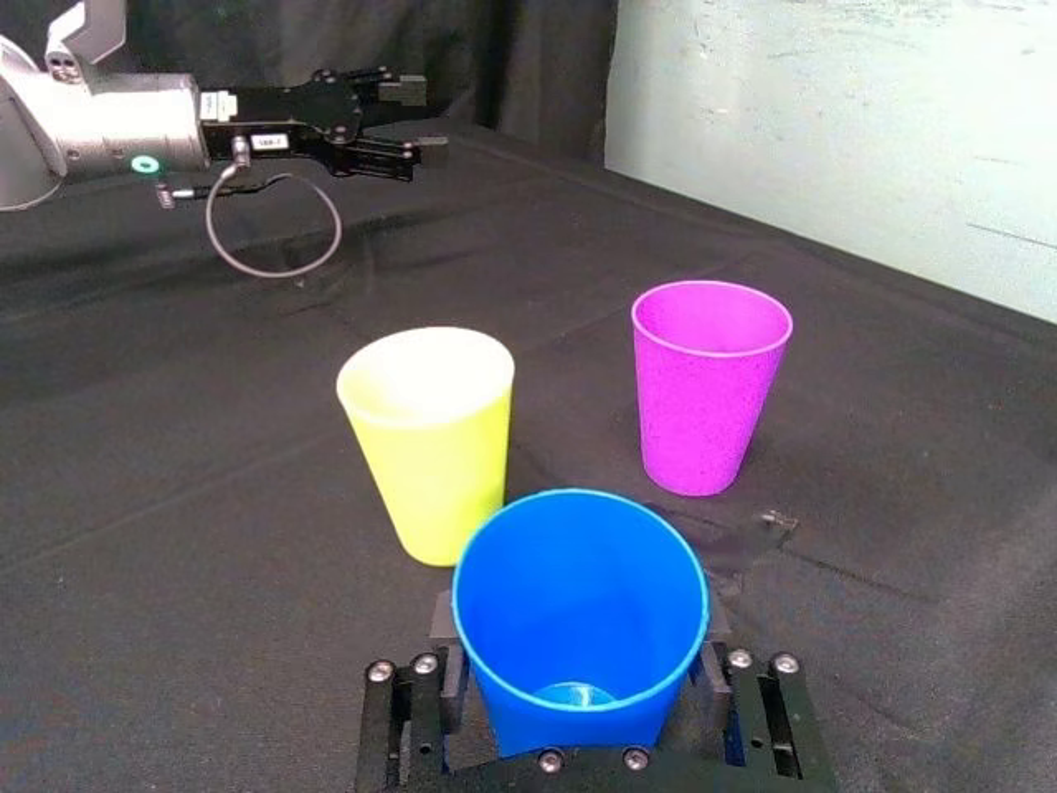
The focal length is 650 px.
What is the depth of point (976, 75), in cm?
60.4
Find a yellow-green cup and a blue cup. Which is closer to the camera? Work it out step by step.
Yellow-green cup: at (423, 392), depth ~ 26.3 cm
Blue cup: at (582, 593), depth ~ 18.6 cm
Compare the depths: 18.6 < 26.3
Answer: blue cup
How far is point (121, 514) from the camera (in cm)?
29.9
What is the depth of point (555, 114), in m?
0.913
